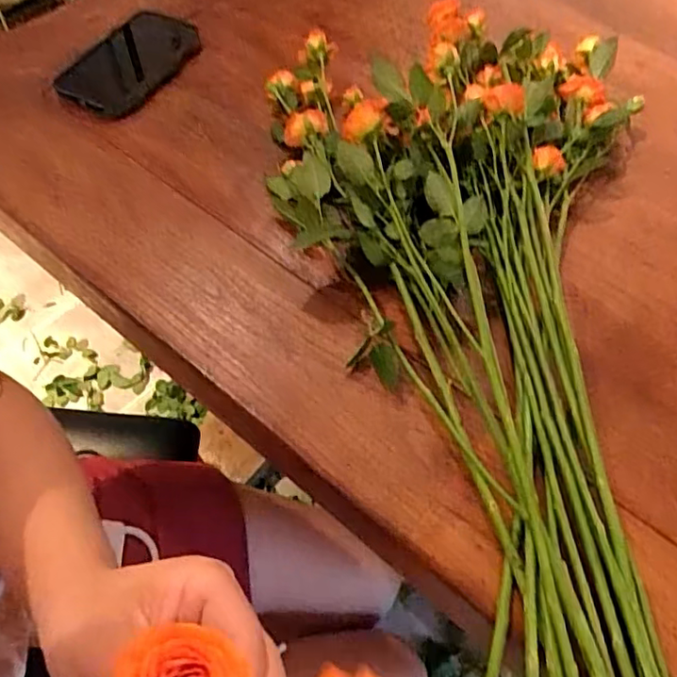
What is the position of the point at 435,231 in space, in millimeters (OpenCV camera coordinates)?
(69, -76, 421)

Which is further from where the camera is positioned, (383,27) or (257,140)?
(383,27)

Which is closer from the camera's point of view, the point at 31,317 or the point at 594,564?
the point at 594,564

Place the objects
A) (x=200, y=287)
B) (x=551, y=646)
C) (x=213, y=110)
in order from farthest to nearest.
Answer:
1. (x=213, y=110)
2. (x=200, y=287)
3. (x=551, y=646)

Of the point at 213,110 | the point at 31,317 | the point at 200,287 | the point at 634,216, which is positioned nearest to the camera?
the point at 200,287

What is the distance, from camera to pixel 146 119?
1.791ft

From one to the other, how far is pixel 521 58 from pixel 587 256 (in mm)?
185

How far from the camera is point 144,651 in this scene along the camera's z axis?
16.9cm

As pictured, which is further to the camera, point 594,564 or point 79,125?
point 79,125

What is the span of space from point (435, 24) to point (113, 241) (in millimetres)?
327

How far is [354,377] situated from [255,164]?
228mm

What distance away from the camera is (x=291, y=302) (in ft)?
1.462

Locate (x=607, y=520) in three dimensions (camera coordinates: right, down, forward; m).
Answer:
(0.160, 0.109, 0.349)

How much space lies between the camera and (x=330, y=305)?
0.446 meters

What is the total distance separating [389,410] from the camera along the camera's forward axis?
1.304ft

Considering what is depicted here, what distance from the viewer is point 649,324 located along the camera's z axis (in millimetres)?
456

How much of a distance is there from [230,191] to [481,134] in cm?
21.2

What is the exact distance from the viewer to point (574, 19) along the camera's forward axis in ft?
2.213

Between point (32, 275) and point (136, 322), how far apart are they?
114.4 centimetres

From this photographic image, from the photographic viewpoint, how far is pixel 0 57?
0.570 m

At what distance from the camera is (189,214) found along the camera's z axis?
492 mm

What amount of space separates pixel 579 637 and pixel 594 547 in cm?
5.5

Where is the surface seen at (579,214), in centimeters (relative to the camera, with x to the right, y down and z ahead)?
(20.8, -10.7, 50.9)
